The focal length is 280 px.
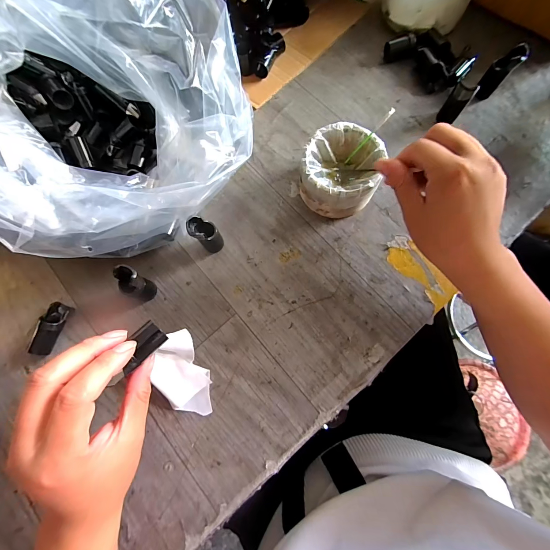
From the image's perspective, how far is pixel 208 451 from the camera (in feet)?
0.850

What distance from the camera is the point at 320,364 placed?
0.276 m

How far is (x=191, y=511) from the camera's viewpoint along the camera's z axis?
247 mm

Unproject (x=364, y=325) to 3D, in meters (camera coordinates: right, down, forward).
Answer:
(0.092, 0.052, 0.284)

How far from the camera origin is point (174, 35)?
0.764 ft

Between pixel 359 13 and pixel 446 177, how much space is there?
0.344m

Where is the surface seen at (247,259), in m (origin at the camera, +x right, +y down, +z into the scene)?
(-0.030, -0.017, 0.305)

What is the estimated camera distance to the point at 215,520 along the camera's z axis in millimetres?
244

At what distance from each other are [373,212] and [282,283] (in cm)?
13.4

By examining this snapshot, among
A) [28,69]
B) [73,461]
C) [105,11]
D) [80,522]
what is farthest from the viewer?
[28,69]

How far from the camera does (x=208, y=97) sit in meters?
0.249

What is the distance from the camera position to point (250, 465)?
10.02 inches

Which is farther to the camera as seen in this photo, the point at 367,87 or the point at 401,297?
the point at 367,87

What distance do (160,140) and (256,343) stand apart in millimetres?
220

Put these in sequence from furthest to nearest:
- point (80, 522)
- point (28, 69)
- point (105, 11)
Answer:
1. point (28, 69)
2. point (105, 11)
3. point (80, 522)

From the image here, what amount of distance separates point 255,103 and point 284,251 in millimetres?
200

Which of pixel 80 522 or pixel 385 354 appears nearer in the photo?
pixel 80 522

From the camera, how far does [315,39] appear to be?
0.374 m

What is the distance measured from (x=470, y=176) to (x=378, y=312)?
145 millimetres

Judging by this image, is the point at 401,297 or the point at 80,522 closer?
the point at 80,522

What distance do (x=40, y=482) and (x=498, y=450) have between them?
0.982 meters

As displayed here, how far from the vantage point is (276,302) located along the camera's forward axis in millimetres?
292

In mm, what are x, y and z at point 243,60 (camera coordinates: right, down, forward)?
(-39, -269, 345)
